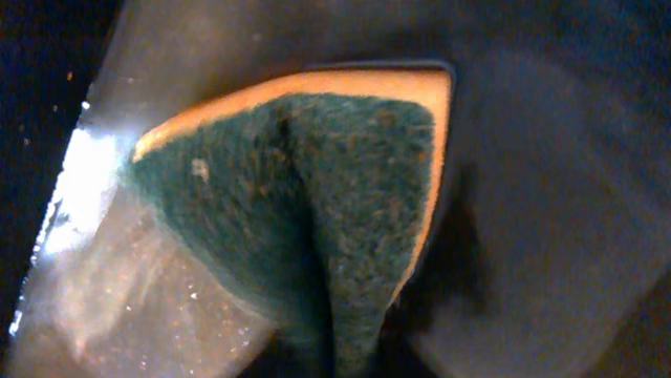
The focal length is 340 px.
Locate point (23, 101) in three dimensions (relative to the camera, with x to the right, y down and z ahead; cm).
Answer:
(-6.6, -1.8, 7.0)

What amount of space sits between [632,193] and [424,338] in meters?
0.063

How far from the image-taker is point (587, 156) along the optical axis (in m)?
0.076

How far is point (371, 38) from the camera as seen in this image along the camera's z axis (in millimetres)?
74

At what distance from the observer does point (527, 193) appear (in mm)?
80

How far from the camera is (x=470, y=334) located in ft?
0.304

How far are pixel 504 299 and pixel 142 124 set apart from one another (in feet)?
0.335

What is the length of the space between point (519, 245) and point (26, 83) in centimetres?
11.5

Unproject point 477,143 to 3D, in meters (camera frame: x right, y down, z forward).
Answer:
(0.032, -0.011, 0.077)

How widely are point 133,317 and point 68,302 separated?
0.84 inches

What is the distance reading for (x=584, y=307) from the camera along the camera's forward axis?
8.7 centimetres

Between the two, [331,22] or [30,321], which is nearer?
[331,22]

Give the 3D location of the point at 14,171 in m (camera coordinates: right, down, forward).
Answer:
(-0.074, -0.004, 0.077)

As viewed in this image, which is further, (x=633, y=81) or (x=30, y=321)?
(x=30, y=321)

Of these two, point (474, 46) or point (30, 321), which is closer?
point (474, 46)

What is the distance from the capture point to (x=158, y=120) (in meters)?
0.082

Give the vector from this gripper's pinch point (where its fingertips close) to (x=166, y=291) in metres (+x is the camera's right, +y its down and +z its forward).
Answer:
(-0.049, -0.004, 0.004)

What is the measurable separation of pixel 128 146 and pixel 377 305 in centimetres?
7.3

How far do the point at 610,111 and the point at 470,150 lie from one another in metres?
0.030

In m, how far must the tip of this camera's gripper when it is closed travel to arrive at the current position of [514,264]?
0.049

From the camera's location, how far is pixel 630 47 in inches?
2.72

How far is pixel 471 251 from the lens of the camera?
8.5 cm

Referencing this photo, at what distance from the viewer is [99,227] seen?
95 mm

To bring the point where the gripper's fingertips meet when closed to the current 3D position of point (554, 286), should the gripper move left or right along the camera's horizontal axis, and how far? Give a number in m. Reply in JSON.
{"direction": "right", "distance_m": 0.056}
